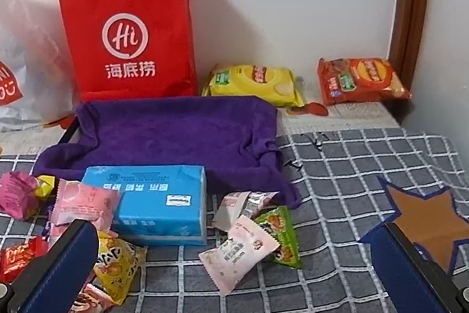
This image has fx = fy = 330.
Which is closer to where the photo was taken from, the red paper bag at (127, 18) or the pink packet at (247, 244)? The pink packet
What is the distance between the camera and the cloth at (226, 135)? 53.3 centimetres
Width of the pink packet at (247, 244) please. 4.0 centimetres
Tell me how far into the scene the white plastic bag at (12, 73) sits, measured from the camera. 49.4 centimetres
